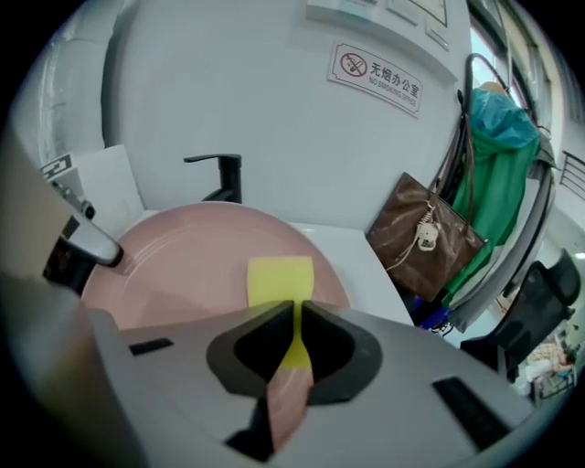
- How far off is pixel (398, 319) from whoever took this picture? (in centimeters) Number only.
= 19.6
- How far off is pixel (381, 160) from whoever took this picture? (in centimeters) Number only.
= 30.2
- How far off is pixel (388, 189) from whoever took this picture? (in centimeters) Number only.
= 34.4
